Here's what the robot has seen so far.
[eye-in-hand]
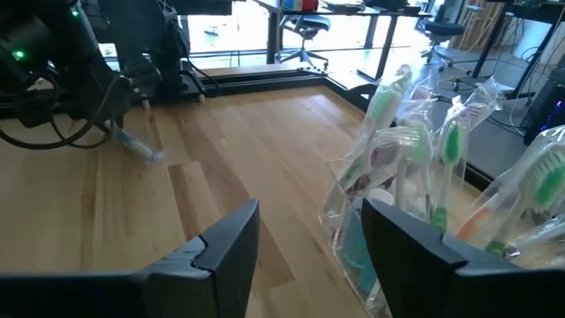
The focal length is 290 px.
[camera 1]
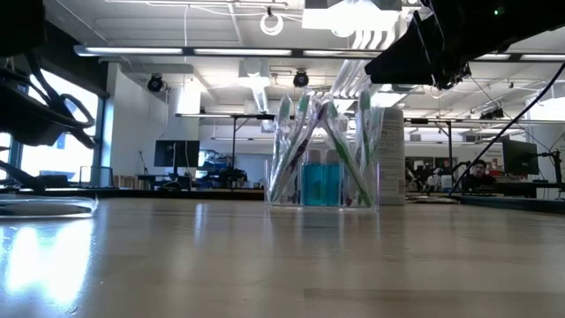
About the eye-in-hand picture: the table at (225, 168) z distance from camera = 41.6 cm.
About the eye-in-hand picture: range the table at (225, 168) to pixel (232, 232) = 35.0 cm.
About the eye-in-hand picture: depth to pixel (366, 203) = 10.1 cm.
